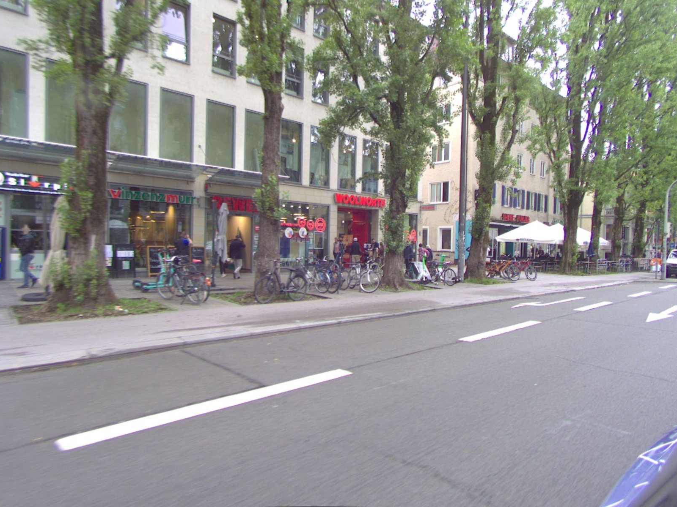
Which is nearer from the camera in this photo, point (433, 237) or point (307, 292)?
point (307, 292)

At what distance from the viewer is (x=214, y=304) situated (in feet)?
32.4

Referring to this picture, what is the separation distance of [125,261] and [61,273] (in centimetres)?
710

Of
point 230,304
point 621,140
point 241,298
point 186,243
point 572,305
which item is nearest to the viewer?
point 230,304

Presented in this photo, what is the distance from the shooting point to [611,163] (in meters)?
27.9

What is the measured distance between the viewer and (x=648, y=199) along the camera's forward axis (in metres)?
38.6

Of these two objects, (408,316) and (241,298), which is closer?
(408,316)

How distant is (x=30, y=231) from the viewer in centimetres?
1155

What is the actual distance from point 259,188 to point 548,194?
36.9 meters

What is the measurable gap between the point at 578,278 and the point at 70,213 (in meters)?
23.3

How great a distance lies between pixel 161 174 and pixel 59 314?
9.46 metres

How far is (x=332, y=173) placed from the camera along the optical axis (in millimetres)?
22441

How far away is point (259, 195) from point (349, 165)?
45.1ft

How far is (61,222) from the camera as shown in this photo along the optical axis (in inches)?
338

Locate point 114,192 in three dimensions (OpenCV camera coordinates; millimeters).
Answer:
(-8173, -2148, 14891)

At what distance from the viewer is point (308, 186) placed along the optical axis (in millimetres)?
21221

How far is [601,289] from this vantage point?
59.5ft

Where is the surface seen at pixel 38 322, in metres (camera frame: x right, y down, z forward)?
(-5.34, 1.17, 7.19)

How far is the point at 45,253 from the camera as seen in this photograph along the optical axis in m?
9.92

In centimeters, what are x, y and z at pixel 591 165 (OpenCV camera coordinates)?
(1492, -504, 2568)

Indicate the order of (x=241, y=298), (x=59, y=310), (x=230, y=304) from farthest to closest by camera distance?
(x=241, y=298), (x=230, y=304), (x=59, y=310)

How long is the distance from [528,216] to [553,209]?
8.01 meters

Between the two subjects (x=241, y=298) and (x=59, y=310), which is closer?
(x=59, y=310)
